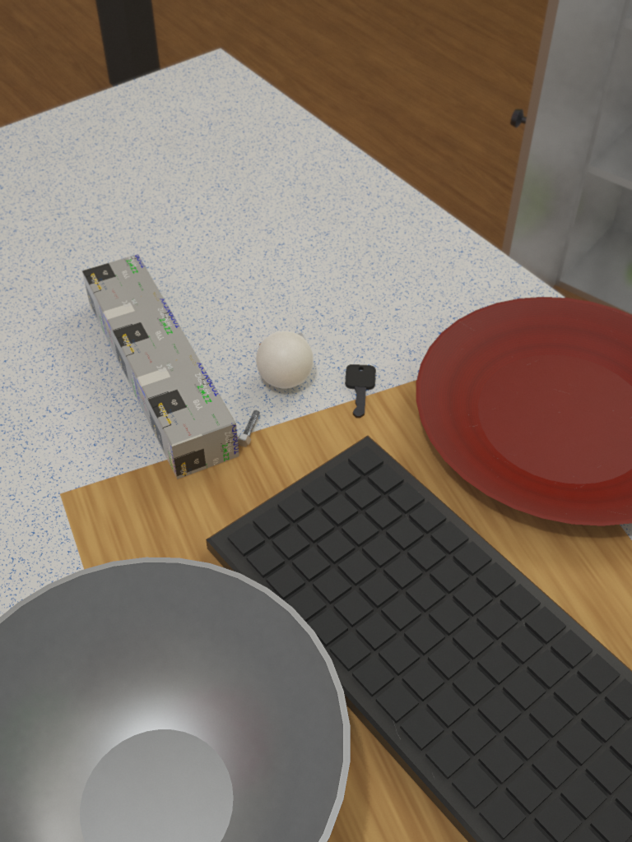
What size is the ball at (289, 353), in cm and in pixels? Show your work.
Actual span ≈ 3.8 cm
Edge pixels: (264, 379), (304, 339)
Span in pixels = √((304 - 264)² + (379 - 339)²) = 57 px
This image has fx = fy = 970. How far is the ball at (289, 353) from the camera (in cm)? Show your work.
Depth = focal length × actual span / span in pixels = 970 × 3.8 / 57 = 64.7 cm
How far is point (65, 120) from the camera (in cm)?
90.7
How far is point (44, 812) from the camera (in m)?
0.481
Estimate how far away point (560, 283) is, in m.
2.061
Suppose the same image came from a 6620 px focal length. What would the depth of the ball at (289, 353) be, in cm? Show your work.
Depth = focal length × actual span / span in pixels = 6620 × 3.8 / 57 = 441.3 cm
